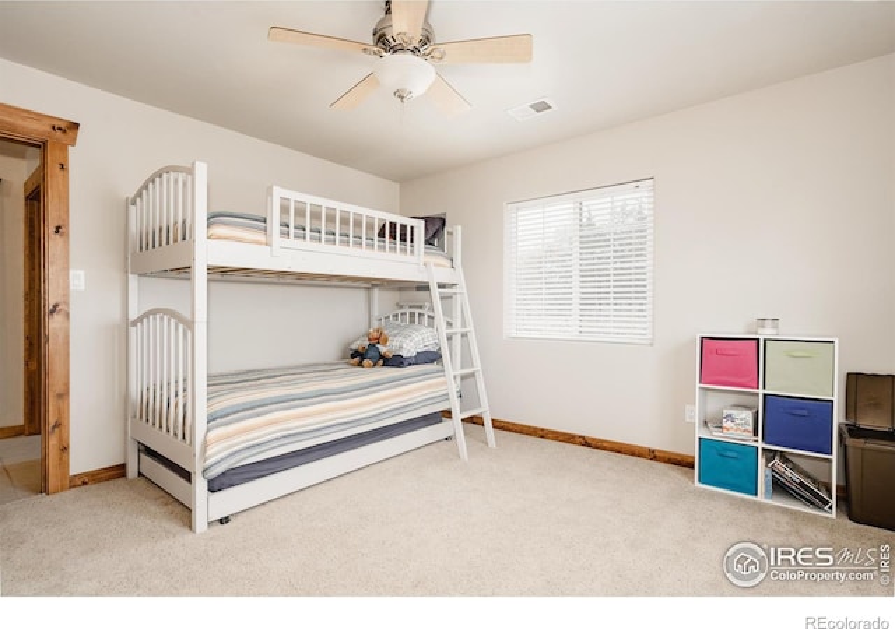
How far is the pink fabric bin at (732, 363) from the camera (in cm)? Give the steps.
Edges: (699, 363), (758, 363)
Physical size ~ 34.0 cm
Size in the image = 758 - 699 = 59 px
Focal length ~ 440 px
Distance = focal length * physical size / size in the image = 440 * 34.0 / 59 = 253.6 cm
